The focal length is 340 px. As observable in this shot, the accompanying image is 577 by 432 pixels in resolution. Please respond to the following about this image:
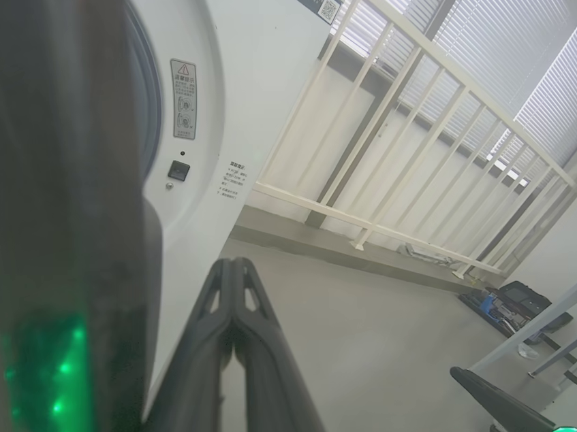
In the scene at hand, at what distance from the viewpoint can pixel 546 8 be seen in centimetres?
137.9

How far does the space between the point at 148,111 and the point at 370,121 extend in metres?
1.069

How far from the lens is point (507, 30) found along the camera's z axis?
135.8 centimetres

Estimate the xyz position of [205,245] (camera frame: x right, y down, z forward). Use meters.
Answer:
(-0.097, 0.035, 0.388)

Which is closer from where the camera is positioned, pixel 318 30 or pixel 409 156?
pixel 318 30

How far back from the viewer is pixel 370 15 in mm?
1068

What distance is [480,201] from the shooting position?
174.1cm

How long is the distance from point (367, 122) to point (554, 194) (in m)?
1.345

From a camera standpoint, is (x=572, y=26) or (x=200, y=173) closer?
(x=200, y=173)

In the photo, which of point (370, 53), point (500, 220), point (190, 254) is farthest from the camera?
point (500, 220)

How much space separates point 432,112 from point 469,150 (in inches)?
11.94

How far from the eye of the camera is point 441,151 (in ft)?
4.819

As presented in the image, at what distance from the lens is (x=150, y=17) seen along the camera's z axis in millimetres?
264

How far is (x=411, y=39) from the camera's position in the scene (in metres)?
1.128

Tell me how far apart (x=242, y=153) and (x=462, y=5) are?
50.68 inches

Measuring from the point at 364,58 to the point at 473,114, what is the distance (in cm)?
58.7

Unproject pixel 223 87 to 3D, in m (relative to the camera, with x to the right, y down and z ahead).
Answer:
(-0.061, -0.123, 0.311)

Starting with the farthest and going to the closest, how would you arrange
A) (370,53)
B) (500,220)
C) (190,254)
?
(500,220) > (370,53) > (190,254)

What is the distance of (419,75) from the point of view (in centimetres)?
124.4

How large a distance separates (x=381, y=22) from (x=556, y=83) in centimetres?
104.0

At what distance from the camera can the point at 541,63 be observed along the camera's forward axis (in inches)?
59.64

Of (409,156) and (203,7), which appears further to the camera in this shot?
(409,156)

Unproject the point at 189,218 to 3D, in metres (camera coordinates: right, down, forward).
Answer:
(-0.111, 0.003, 0.367)
